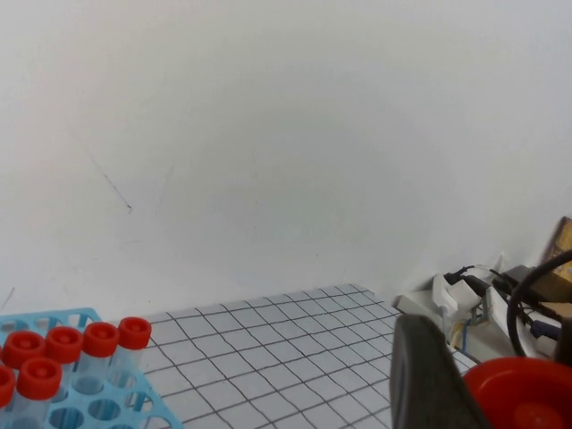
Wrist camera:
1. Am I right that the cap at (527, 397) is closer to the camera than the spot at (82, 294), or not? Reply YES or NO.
YES
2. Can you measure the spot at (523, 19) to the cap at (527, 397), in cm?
Straight line: 105.3 centimeters.
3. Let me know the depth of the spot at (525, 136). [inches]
Roughly 49.8 inches.
